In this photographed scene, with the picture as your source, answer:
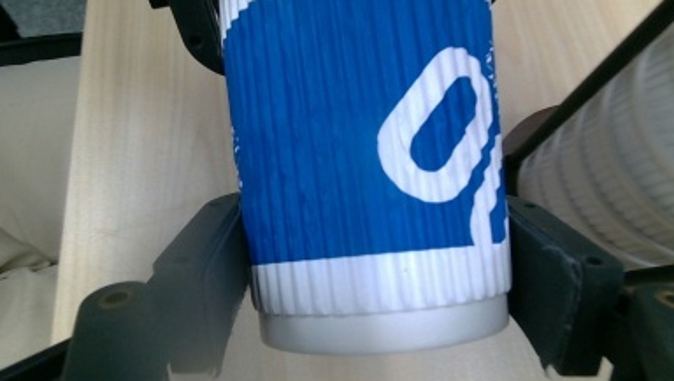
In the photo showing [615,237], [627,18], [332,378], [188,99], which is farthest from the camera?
[627,18]

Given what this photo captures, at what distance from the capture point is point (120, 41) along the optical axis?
226 millimetres

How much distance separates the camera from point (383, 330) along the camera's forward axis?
0.065 m

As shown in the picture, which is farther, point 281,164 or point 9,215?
point 9,215

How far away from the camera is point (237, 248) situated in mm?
83

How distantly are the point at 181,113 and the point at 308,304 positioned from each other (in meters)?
0.176

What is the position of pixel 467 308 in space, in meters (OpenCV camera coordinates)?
(0.023, 0.021, 0.068)

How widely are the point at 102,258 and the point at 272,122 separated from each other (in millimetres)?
161

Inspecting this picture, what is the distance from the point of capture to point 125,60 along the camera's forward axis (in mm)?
221

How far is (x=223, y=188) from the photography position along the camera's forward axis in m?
0.197

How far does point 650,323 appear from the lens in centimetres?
5.7

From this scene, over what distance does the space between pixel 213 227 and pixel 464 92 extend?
0.055m

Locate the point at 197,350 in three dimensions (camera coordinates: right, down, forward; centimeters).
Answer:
(-2.5, 2.8, 6.7)

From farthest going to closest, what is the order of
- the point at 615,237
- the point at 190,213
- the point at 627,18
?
the point at 627,18
the point at 190,213
the point at 615,237

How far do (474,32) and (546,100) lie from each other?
0.180 m

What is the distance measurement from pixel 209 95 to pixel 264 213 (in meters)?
0.165

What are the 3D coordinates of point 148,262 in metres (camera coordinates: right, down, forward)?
(-0.092, 0.035, 0.183)

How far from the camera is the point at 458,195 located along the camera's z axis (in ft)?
0.221

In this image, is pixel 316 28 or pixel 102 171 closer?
pixel 316 28

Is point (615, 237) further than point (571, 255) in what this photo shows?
Yes

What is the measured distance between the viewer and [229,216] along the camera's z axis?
0.084 metres

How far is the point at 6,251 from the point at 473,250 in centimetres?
35.1

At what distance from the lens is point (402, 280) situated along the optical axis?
2.56 inches
